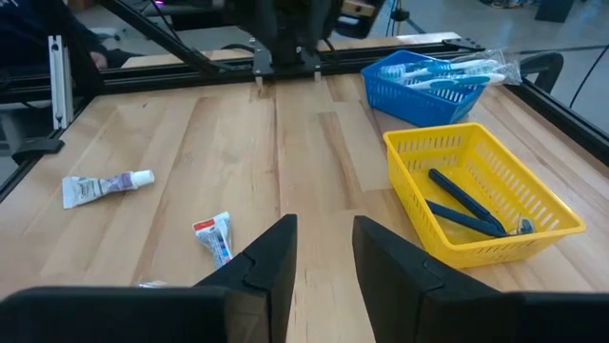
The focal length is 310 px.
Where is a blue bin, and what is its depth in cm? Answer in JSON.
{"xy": [425, 108], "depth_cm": 41.5}
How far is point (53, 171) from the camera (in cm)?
40.0
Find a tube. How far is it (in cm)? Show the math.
Position in the image: (83, 190)
Edge pixels: (63, 194), (144, 170)
Apparent size = sqrt((144 - 63)^2 + (194 - 170)^2) = 84 px
Real size ≈ 9.3 cm
Distance from the camera = focal length * real size / apparent size = 310 * 9.3 / 84 = 34.3 cm
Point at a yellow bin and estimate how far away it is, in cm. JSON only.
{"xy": [458, 149], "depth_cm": 35.4}
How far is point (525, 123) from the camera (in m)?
0.437
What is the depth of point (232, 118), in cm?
47.8
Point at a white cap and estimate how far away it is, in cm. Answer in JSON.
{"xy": [143, 177], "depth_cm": 35.9}
